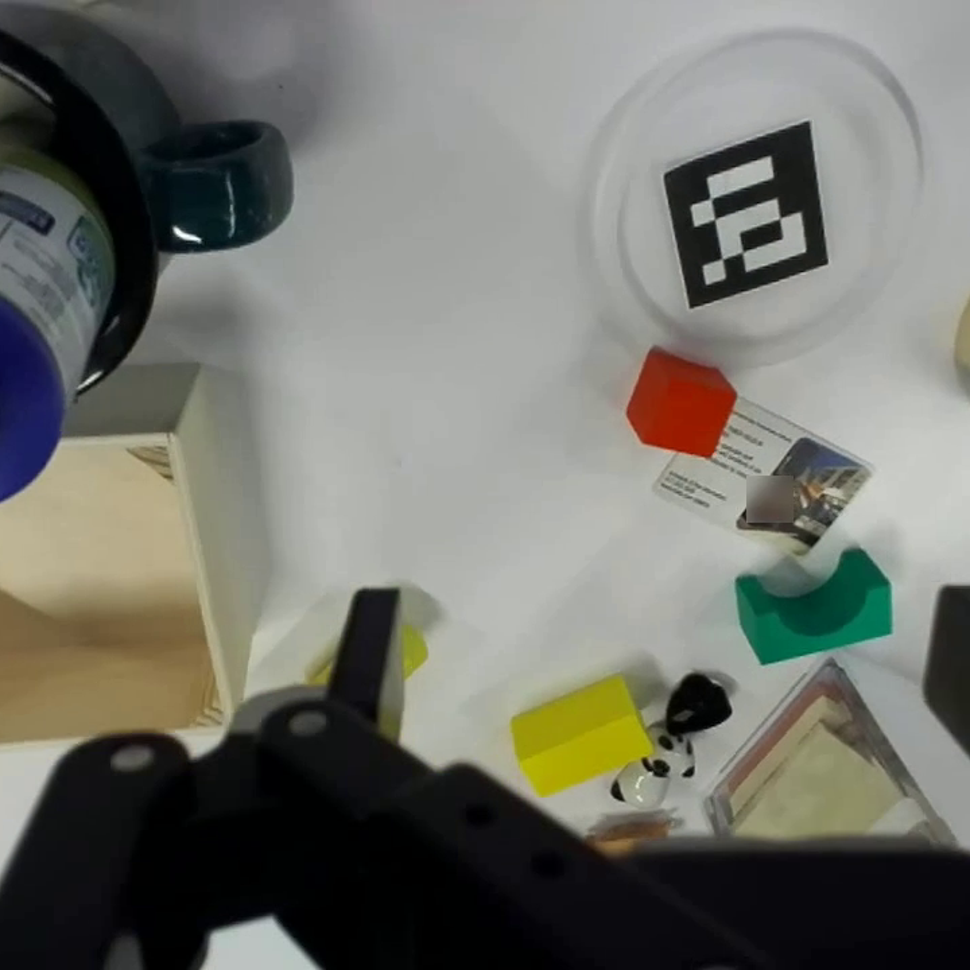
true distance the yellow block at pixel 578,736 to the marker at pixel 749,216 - 242 mm
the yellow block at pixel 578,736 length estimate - 60 mm
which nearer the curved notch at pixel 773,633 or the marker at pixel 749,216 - the marker
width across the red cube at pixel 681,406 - 39 mm
